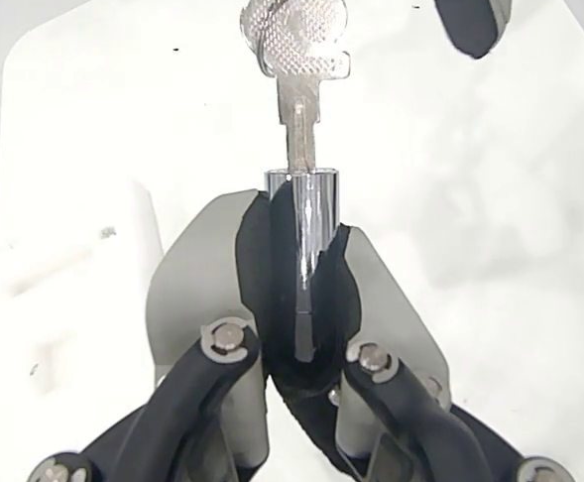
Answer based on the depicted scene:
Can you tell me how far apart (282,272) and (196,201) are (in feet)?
1.08

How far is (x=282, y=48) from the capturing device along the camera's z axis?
11.7cm

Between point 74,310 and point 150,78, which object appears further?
point 150,78

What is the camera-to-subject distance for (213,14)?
1.700ft

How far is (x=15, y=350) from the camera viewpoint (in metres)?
0.40

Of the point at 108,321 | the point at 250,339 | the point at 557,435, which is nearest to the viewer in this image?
the point at 250,339

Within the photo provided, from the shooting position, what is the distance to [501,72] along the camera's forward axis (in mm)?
390

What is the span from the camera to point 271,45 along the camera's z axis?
0.12 meters

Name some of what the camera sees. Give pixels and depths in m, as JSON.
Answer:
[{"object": "silver key", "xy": [292, 35], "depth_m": 0.116}, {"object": "chrome lock cylinder", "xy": [313, 233], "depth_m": 0.121}]

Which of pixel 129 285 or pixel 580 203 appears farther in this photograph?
pixel 129 285

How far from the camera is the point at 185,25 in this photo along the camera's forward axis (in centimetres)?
52.4

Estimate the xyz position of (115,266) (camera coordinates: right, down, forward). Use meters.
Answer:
(-0.148, 0.021, 0.401)

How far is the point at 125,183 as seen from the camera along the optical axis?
1.518 feet

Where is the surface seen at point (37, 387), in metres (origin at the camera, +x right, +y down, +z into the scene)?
(-0.207, 0.119, 0.386)

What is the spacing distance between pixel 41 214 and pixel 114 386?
0.614 feet

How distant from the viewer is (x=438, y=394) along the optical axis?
0.09m

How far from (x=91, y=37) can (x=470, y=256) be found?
502mm

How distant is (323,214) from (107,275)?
1.067ft
